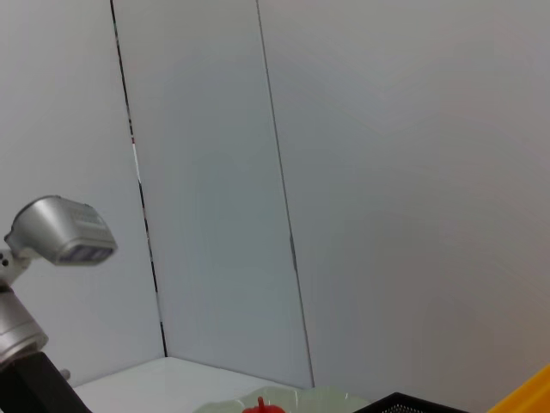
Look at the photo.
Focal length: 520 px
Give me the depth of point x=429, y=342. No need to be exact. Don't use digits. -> five hundred sixty-five millimetres
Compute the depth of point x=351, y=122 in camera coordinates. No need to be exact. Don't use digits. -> five hundred ninety-nine millimetres
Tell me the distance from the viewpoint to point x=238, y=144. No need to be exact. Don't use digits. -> seven hundred fifty-four millimetres
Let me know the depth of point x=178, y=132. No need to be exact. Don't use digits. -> eight hundred sixty-six millimetres
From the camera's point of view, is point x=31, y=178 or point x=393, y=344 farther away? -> point x=31, y=178
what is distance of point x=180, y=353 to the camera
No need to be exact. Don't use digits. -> nine hundred sixty-four millimetres
